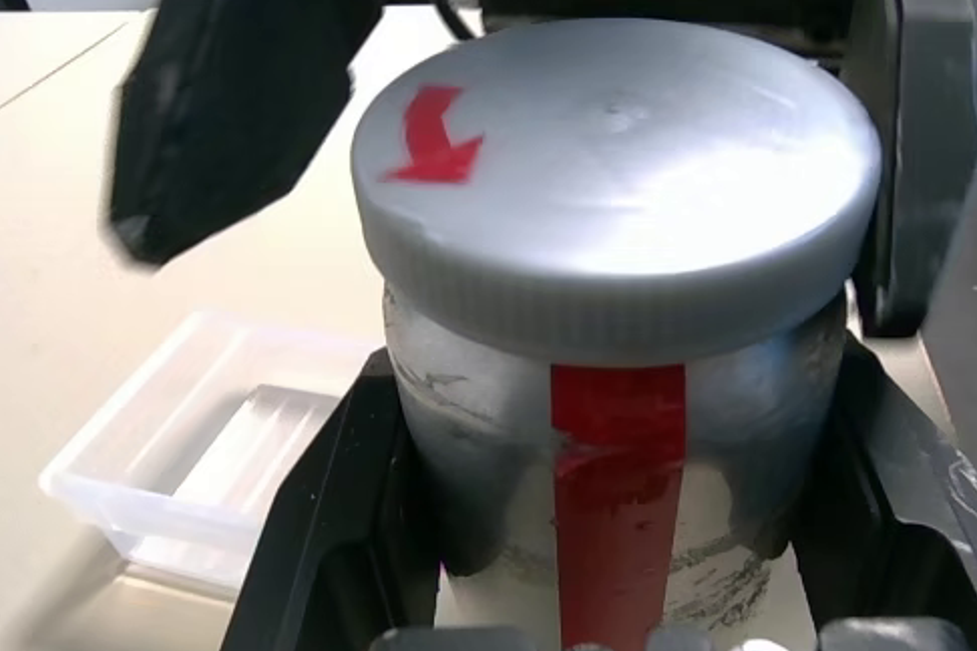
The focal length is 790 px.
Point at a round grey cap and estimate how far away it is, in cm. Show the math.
Position in the image: (590, 191)
Edges: (356, 191), (875, 191)
Apparent span = 875 - 356 = 519 px
Physical span ≈ 5.1 cm
Depth = focal length × physical span / apparent span = 790 × 5.1 / 519 = 7.8 cm
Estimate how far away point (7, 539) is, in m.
0.267
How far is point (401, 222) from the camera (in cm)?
7.3
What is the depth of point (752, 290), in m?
0.070
